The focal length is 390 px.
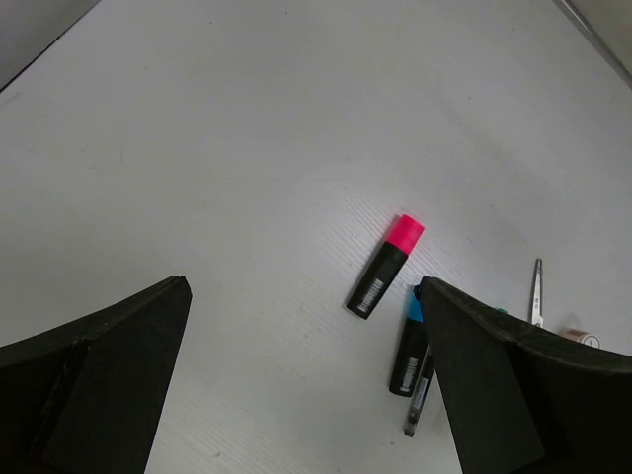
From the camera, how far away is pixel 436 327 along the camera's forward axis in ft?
0.433

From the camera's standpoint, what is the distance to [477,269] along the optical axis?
0.395m

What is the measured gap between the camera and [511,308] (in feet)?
1.319

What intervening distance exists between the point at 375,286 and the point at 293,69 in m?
0.216

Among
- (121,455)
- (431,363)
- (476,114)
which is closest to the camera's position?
(121,455)

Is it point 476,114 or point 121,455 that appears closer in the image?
point 121,455

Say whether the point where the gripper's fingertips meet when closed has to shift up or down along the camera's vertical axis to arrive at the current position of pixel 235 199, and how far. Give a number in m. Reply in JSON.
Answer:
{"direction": "up", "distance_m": 0.054}

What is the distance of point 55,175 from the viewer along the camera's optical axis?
12.34 inches

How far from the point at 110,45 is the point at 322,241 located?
24.8 cm

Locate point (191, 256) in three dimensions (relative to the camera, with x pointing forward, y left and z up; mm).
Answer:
(335, 111, -12)

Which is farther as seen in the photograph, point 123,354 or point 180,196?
point 180,196

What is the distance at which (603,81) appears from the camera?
1.432ft

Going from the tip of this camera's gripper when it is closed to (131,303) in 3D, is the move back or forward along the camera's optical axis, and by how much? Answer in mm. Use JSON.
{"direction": "back", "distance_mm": 37}

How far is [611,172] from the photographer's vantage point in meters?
0.435

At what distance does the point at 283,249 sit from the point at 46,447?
0.281m

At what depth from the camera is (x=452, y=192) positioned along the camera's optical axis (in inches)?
15.38

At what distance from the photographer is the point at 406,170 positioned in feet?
1.248

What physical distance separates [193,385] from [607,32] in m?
0.578

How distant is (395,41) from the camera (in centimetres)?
38.2

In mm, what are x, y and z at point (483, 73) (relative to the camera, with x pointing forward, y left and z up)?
(402, -173, 177)

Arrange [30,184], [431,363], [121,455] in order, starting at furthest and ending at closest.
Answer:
[431,363]
[30,184]
[121,455]

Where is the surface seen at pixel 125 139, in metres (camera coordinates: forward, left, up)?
(0.326, 0.164, 0.087)

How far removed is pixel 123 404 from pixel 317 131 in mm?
303

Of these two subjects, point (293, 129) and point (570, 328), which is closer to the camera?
point (293, 129)

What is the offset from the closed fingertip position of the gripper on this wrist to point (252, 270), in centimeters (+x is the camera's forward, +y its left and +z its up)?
(19.6, 5.4, -0.8)

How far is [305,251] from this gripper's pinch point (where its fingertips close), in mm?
207

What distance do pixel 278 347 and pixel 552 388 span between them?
0.301 metres
